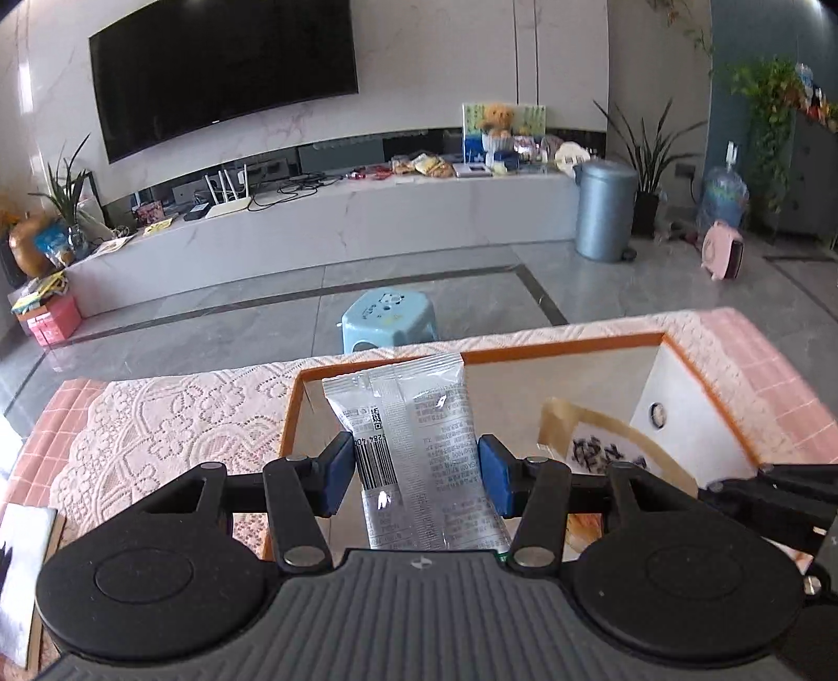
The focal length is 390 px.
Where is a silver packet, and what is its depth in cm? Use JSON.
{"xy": [419, 451], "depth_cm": 13.4}
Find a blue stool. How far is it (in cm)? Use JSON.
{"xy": [388, 320], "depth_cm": 96.4}
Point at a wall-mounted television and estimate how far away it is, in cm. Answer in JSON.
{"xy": [225, 68], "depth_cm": 109.7}
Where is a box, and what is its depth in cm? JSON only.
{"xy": [676, 388], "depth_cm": 26.1}
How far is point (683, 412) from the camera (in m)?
0.25
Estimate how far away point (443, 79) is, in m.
1.35
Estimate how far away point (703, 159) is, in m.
1.65
